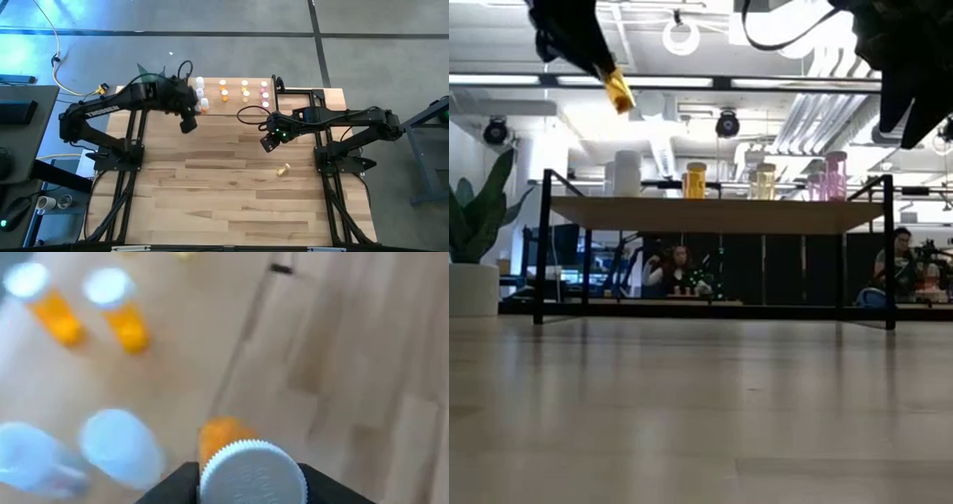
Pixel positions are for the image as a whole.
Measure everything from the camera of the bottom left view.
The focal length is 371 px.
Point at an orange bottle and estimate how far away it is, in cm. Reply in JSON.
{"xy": [243, 488], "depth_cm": 8.9}
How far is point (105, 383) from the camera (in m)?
0.267
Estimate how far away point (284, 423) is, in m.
0.399
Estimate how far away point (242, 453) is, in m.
0.089
